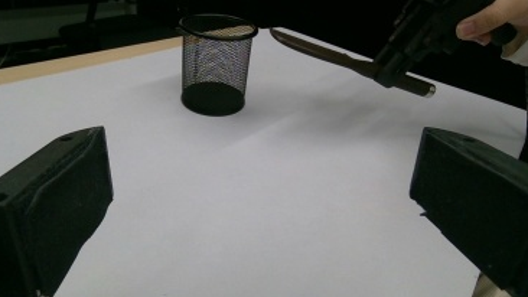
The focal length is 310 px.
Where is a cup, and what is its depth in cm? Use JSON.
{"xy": [205, 94], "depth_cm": 36.5}
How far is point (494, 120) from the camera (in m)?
0.462
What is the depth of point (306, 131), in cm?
37.7
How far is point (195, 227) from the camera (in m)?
0.245
